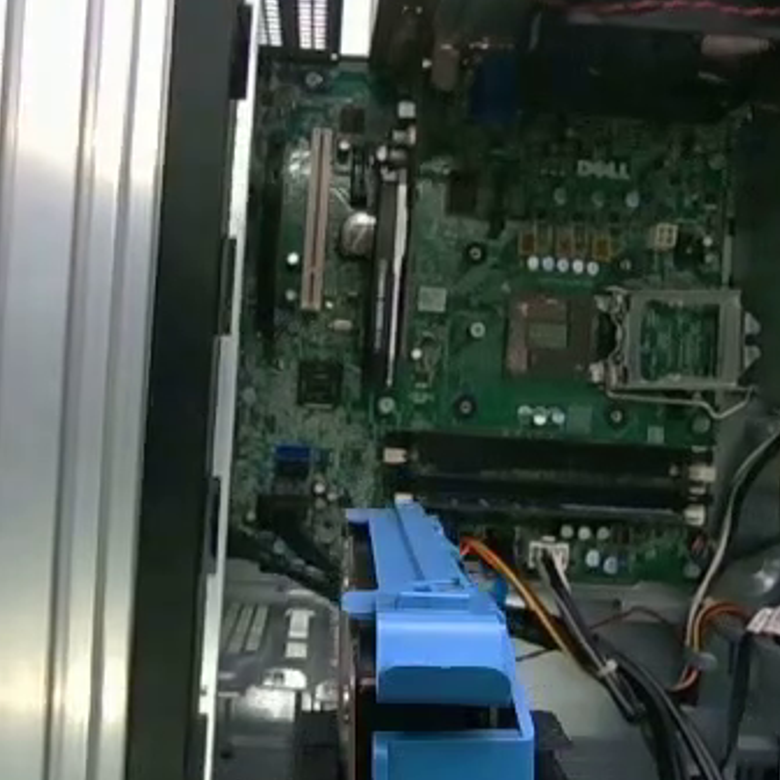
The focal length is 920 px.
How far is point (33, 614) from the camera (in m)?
0.458
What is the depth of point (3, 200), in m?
0.465
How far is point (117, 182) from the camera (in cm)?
46.5
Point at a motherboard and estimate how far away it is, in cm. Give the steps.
Pixel: (493, 323)
Edges: (471, 531), (511, 120)
Span in the image = √((511 - 471)² + (531 - 120)²) = 413 px
Physical span ≈ 20.3 cm
Depth = focal length · physical span / span in the image = 920 · 20.3 / 413 = 45.2 cm
